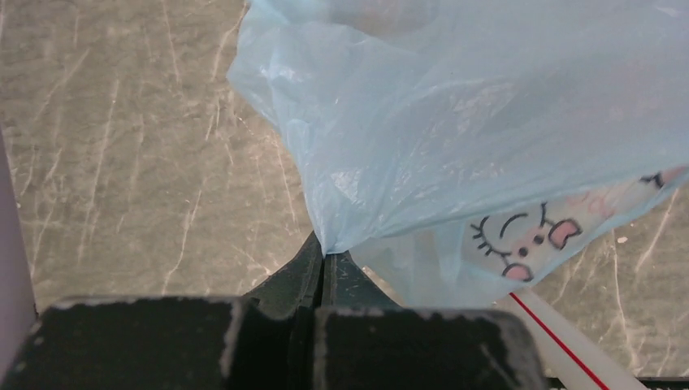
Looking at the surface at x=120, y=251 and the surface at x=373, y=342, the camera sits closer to the surface at x=373, y=342.
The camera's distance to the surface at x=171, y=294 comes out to 0.36 metres.
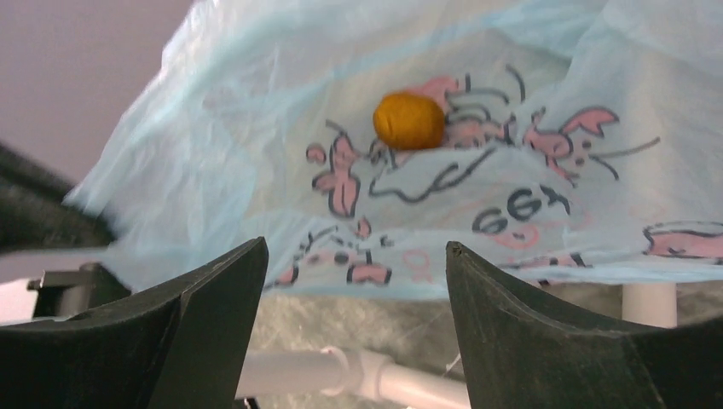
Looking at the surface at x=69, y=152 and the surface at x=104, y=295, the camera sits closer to the surface at x=104, y=295.
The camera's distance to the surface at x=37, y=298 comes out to 0.32 metres.
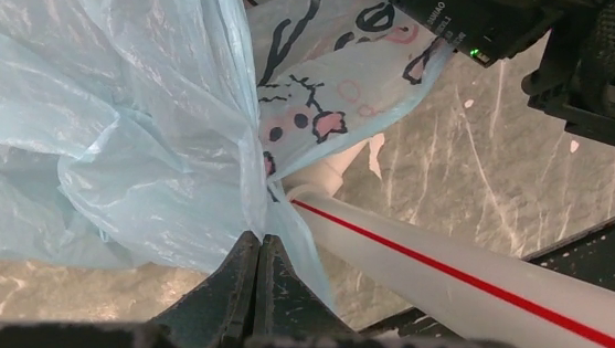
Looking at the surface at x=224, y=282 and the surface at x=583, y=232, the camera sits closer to the surface at x=224, y=282.
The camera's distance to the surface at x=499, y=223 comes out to 0.38 metres.
